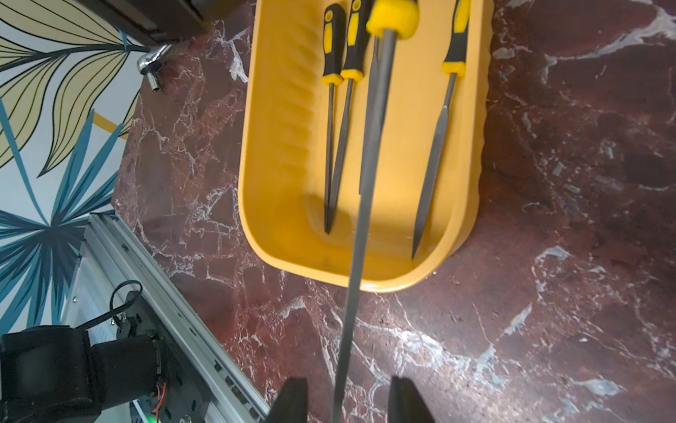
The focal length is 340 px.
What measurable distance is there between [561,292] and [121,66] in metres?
0.642

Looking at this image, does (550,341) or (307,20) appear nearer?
(550,341)

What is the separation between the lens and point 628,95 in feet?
0.560

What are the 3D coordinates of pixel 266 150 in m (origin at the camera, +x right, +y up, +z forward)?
(-0.054, 0.043, 0.260)

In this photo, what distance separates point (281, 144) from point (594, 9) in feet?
0.697

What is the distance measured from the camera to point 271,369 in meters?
0.314

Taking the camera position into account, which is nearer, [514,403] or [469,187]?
[469,187]

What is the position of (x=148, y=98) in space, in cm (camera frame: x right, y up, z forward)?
(-27.6, 15.4, 50.1)

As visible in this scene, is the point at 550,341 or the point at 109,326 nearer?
the point at 550,341

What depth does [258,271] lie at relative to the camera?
332 mm

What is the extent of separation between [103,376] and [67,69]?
0.409 meters

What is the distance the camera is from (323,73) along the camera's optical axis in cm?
27.6

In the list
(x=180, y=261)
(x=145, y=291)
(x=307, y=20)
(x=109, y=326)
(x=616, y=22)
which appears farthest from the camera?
(x=109, y=326)

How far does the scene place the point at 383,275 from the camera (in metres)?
0.186

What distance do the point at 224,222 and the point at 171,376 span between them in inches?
6.77

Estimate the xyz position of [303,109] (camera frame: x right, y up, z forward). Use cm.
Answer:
(-2.8, 7.9, 28.3)

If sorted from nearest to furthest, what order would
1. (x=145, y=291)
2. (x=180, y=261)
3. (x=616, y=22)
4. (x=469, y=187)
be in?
(x=469, y=187), (x=616, y=22), (x=180, y=261), (x=145, y=291)

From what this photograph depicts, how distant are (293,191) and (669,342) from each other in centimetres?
23.9

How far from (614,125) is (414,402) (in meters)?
0.177

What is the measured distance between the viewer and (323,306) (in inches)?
11.11

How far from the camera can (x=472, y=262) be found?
21.3 cm

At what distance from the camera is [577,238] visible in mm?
181

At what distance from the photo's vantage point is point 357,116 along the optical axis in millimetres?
268
